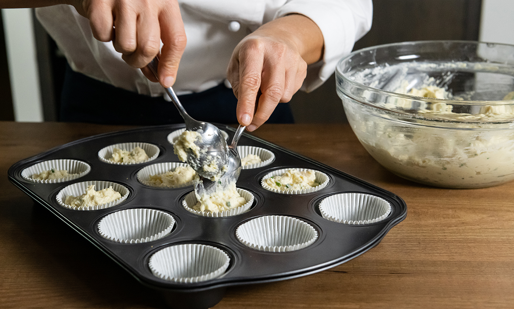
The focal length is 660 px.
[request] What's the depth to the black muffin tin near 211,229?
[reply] 588 mm.
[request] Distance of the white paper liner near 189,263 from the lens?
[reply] 569 mm.
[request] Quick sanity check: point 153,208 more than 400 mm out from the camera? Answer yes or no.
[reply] Yes.
